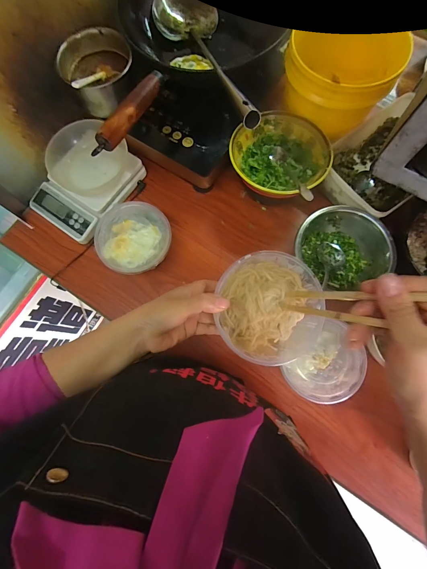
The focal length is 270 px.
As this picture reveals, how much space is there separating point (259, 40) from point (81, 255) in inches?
24.19

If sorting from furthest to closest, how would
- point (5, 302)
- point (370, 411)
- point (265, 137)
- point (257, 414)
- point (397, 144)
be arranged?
point (5, 302) > point (265, 137) > point (370, 411) > point (397, 144) > point (257, 414)

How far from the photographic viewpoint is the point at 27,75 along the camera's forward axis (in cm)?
47.3

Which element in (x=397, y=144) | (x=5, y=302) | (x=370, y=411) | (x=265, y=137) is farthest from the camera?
(x=5, y=302)

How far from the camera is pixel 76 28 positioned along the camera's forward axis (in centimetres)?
51.2

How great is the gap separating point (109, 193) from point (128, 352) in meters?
0.388

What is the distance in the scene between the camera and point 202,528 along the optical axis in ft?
0.456

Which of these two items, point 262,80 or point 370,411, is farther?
point 262,80

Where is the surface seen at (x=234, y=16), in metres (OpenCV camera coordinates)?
(0.045, -0.586, 0.597)

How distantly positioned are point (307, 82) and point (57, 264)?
59.9cm

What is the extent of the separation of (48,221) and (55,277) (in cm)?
13.6

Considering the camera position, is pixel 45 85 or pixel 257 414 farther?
pixel 45 85

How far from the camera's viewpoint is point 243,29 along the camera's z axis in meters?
0.605

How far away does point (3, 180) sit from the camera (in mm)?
554

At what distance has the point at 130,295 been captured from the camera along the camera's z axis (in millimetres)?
568

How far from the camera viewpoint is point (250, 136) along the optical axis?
1.826 ft

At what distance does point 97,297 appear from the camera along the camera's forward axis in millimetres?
556

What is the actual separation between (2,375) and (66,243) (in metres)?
0.351

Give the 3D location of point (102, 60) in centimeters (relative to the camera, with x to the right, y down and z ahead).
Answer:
(-22.6, -45.6, 55.5)

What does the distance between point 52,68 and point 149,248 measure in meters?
0.381

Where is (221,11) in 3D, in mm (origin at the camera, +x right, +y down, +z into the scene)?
(18, -594, 595)

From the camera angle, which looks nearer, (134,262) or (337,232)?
(134,262)

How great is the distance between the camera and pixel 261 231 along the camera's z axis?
23.60 inches
